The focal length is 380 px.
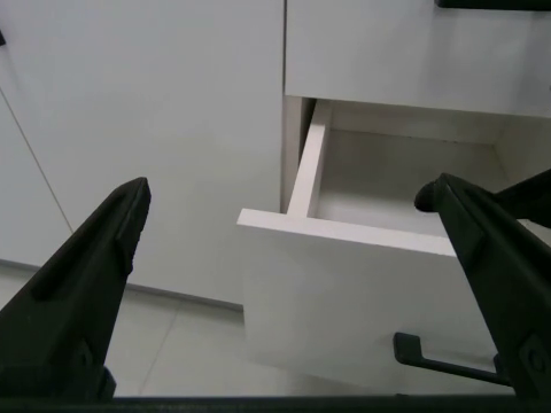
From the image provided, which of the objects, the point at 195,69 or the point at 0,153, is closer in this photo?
the point at 195,69

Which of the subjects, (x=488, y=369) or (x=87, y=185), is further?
(x=87, y=185)

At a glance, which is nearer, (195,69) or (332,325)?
(332,325)

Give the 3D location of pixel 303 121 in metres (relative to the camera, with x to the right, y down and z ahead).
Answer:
(0.032, -0.104, 0.460)

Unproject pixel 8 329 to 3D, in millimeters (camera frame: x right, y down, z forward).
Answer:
(-51, 24, 69)

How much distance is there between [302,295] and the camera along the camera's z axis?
319 mm

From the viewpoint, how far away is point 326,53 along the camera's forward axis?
1.285 ft

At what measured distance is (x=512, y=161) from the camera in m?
0.590

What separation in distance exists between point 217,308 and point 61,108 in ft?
1.558

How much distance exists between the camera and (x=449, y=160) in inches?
24.79

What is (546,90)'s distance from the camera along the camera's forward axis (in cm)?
37.6

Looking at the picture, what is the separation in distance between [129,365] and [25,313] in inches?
28.76

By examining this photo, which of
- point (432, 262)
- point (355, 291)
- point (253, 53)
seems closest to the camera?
point (432, 262)

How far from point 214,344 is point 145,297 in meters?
0.190

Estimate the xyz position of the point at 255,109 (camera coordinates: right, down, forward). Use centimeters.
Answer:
(-2.6, -11.5, 44.6)

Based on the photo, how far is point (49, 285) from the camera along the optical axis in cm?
8.2

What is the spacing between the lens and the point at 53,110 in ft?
1.644

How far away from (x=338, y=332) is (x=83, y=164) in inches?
17.44

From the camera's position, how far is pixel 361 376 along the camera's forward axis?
386 mm

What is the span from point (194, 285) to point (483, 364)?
0.498 metres

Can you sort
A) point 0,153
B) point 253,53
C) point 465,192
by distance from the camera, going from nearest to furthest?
point 465,192
point 253,53
point 0,153

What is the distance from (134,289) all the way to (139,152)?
1.330ft

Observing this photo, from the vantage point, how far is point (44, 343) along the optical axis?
0.067 meters
